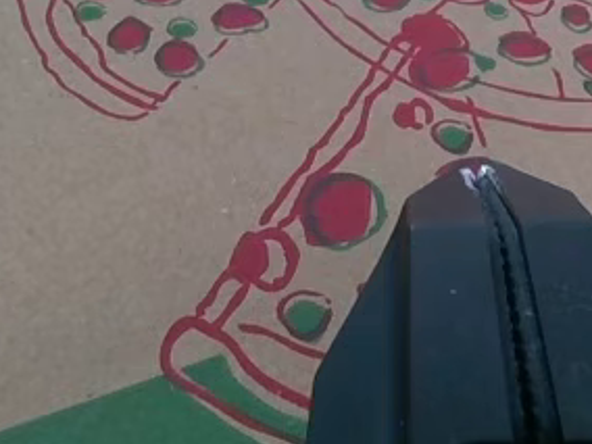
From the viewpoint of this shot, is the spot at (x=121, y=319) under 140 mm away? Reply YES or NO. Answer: YES.
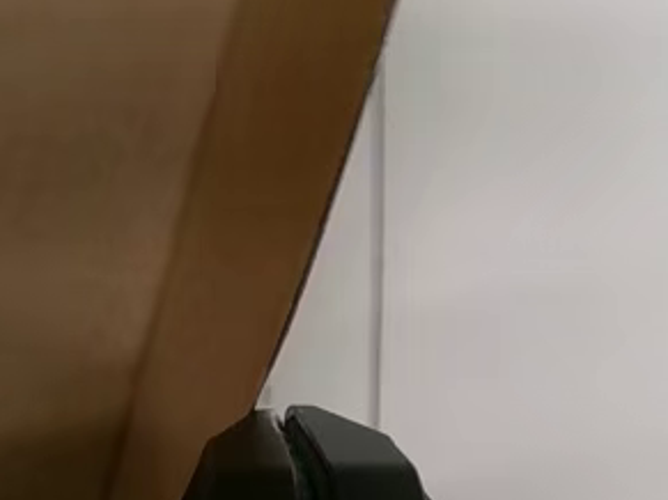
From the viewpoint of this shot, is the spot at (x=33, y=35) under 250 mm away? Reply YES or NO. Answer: YES.
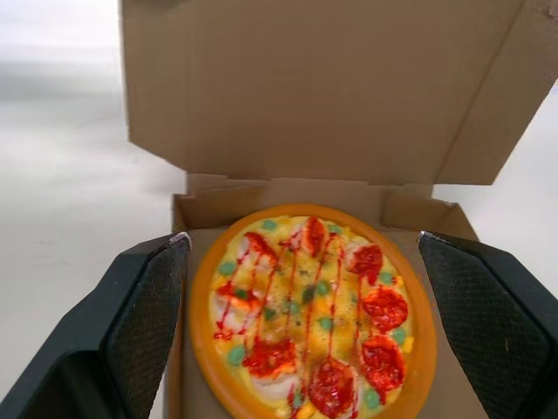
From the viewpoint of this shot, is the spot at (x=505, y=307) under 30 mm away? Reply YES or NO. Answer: NO.
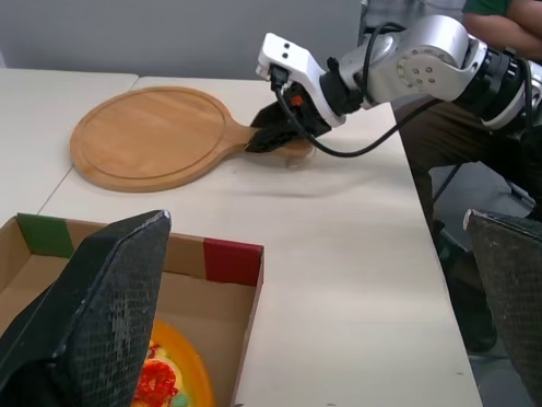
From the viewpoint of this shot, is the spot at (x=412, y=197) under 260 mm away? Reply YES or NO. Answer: NO.
